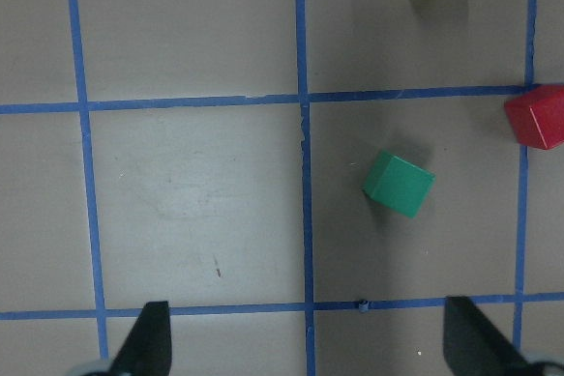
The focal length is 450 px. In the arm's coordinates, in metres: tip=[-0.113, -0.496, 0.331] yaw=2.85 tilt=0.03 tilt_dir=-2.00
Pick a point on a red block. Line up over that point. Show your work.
Red block: pixel (542, 116)
Spot straight below the gripper: (281, 174)
Error right in the image ≈ 0.255 m
Error up in the image ≈ 0.060 m
Image right, in the arm's axes = (cos(yaw), sin(yaw)) = (cos(2.85), sin(2.85)) = (-0.958, 0.287)
Image up, in the arm's axes = (-sin(yaw), cos(yaw)) = (-0.287, -0.958)
Move = error right × image right + error up × image up = 0.255 × (-0.958, 0.287) + 0.060 × (-0.287, -0.958) = (-0.262, 0.016) m
Target = tip + move = (-0.113, -0.496) + (-0.262, 0.016) = (-0.375, -0.480) m
Length of the move = √((-0.262)² + 0.016²) = 0.262 m
Lined up already (within 0.02 m)? 0.262 ≥ 0.02, so no
